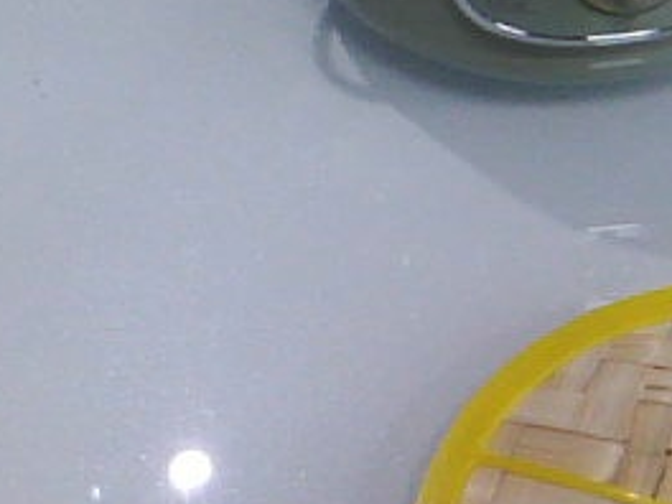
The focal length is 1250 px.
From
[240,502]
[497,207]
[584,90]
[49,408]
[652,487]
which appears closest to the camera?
[652,487]

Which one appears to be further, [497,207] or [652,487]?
[497,207]

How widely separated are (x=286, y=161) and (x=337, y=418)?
12.2 cm

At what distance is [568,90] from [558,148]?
3.2 cm

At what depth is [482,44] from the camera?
46.9 centimetres

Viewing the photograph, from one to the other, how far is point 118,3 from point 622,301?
11.02 inches

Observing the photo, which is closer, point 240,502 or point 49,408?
point 240,502

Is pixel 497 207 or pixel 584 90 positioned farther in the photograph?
pixel 584 90

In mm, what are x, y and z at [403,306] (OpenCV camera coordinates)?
(25, 20, 455)

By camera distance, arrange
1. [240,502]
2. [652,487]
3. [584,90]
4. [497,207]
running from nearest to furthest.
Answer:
[652,487]
[240,502]
[497,207]
[584,90]

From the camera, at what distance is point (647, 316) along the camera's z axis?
0.414 metres

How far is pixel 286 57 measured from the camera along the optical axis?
0.542 meters

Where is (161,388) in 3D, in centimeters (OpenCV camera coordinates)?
(-6.2, 4.9, 44.5)

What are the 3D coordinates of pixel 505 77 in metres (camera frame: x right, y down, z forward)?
(0.065, -0.067, 0.485)

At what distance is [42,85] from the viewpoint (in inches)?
21.62

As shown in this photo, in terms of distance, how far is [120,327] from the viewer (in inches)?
18.25

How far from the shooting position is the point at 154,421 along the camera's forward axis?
17.21 inches

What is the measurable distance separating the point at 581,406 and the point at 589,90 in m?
0.164

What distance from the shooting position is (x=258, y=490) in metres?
0.415

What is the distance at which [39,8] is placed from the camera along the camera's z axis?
1.904 feet

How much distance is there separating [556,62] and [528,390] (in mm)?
133

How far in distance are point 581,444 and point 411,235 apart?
0.123 meters

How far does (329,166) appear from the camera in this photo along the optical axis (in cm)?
50.0
